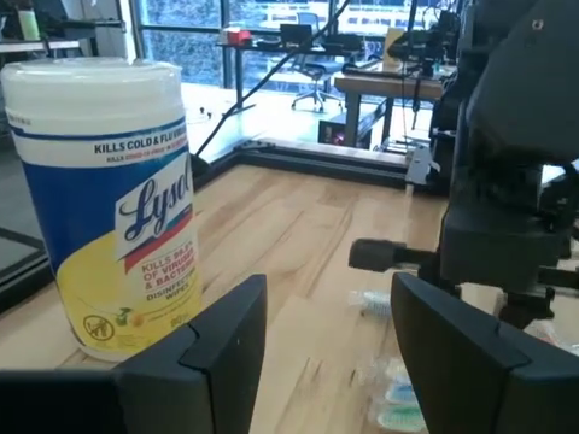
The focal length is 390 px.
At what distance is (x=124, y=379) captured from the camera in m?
0.035

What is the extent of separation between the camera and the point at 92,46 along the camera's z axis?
378.2cm

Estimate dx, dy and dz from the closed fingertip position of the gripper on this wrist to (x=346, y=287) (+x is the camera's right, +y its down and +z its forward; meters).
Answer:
(0.046, 0.052, 0.289)

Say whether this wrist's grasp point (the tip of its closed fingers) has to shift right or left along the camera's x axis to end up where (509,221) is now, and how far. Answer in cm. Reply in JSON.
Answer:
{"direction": "right", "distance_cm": 10.9}

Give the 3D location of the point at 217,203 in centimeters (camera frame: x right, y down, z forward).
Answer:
(-10.4, -2.0, 57.3)

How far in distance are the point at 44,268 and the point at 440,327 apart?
1.367 feet

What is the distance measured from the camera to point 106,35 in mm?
4065

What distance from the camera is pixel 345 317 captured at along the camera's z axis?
14.03 inches

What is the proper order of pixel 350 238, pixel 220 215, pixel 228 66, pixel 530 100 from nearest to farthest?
pixel 530 100 < pixel 350 238 < pixel 220 215 < pixel 228 66

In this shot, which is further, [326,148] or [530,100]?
[326,148]

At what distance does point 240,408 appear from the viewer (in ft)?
0.248

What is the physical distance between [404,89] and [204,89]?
3.832 m

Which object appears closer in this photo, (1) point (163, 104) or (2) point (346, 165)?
(1) point (163, 104)

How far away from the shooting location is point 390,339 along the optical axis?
1.094 feet

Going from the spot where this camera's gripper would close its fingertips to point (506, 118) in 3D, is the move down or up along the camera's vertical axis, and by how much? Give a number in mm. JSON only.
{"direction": "up", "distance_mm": 67}

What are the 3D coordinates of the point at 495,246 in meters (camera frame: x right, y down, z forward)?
(0.108, 0.016, 0.202)

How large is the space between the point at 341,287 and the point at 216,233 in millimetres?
180

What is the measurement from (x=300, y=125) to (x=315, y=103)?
903 mm

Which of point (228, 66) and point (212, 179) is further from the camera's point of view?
point (228, 66)

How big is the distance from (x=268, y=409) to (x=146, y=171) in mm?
181

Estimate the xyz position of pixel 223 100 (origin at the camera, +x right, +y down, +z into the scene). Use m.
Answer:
(-0.788, -1.396, 4.719)

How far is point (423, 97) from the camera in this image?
5.674 feet

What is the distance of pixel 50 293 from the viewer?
0.378 m

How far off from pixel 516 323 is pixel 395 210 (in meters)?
0.332

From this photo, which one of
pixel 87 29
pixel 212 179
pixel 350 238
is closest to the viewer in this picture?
pixel 350 238

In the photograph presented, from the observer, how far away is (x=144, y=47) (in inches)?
202.92

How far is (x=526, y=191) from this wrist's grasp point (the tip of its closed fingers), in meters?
0.176
